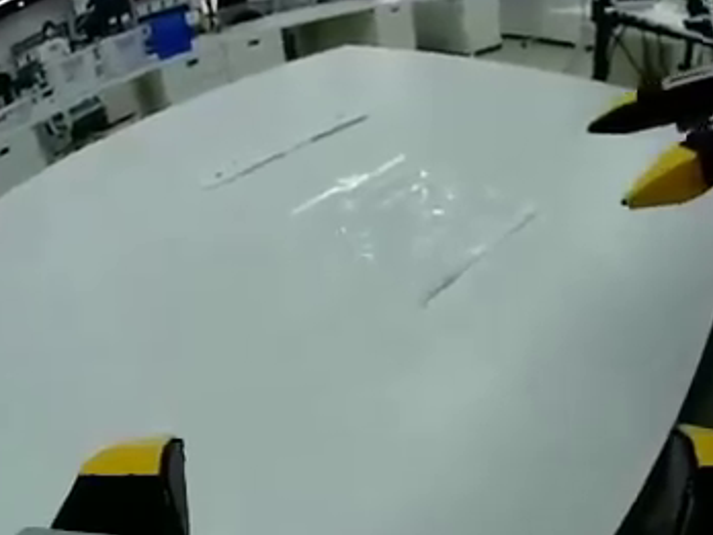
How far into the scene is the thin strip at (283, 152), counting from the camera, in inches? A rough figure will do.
The thin strip at (283, 152) sits about 25 in away.
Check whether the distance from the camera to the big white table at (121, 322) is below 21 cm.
No.
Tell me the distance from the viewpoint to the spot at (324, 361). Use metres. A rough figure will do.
It's 0.31 m away.
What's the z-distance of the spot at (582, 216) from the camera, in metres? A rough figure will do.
The depth is 0.39 m.
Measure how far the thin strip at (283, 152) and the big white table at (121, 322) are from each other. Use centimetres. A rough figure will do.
About 35 cm apart.
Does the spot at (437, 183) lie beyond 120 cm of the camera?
No.
